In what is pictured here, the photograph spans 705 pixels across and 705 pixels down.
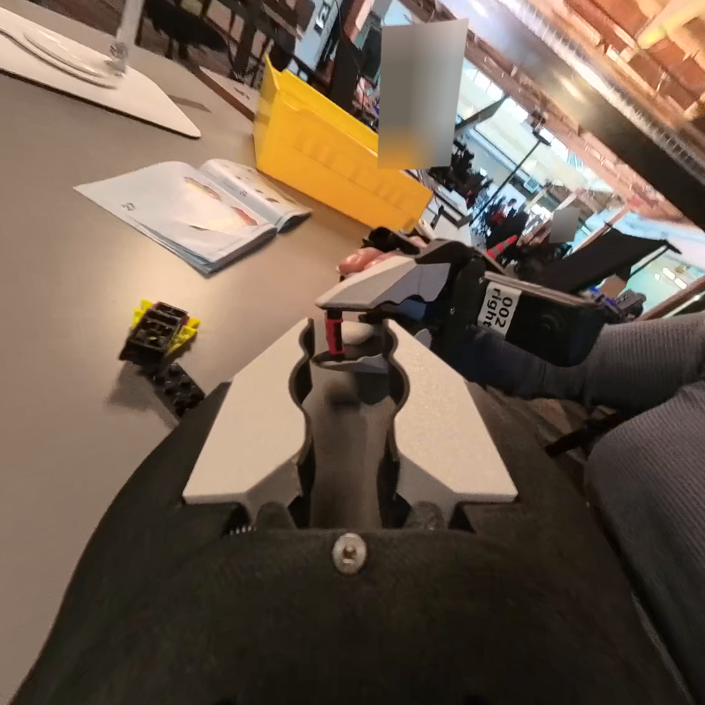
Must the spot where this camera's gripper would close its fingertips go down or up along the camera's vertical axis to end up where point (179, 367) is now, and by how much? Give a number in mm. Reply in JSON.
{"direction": "down", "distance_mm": 23}

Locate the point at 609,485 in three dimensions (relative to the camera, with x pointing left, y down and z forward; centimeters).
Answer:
(-22.5, 11.6, 25.9)

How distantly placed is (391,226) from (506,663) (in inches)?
22.99

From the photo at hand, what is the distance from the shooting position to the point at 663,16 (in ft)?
11.092

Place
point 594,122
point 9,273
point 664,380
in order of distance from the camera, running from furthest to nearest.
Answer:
point 594,122
point 664,380
point 9,273

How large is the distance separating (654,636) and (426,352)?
0.261 meters

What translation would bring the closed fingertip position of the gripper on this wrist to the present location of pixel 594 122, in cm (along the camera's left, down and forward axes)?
(-381.5, -362.1, 451.5)

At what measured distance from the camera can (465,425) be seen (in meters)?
0.080

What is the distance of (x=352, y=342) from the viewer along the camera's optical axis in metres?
0.200

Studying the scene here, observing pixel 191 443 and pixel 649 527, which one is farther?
pixel 649 527

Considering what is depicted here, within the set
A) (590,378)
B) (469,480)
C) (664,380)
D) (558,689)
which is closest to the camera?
(558,689)

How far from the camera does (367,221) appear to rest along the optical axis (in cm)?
53.8

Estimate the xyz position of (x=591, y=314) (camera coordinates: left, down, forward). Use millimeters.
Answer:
(-147, -24, 182)

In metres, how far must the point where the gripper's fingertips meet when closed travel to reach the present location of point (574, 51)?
6.520

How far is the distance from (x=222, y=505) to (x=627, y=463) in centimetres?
33.1

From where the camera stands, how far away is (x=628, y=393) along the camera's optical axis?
32.1 cm

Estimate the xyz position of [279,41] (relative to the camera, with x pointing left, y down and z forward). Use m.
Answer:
(0.538, -2.309, 2.195)

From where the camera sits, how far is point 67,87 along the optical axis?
282 millimetres

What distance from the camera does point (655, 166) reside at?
4643 mm

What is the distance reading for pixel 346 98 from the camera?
2039mm

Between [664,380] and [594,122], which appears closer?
[664,380]

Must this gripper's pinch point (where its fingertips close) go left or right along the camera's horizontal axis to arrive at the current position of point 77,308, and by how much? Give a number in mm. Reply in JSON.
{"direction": "left", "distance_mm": 143}

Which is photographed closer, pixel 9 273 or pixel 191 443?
pixel 191 443

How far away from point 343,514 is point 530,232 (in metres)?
5.521

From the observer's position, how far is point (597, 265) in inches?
38.39

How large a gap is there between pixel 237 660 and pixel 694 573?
28.3 centimetres

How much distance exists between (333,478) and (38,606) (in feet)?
0.382
